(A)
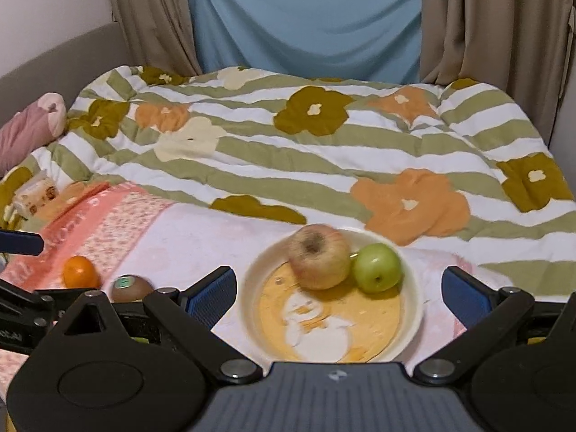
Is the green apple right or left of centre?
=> right
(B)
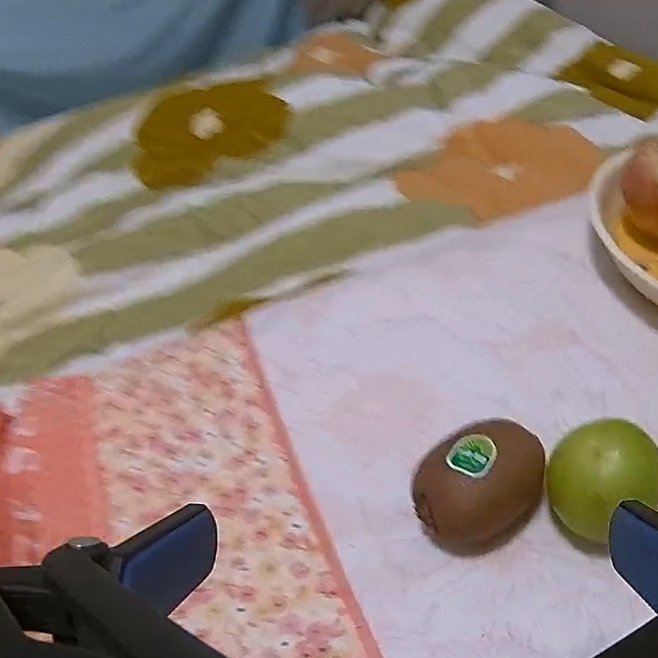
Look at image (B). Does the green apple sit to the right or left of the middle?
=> right
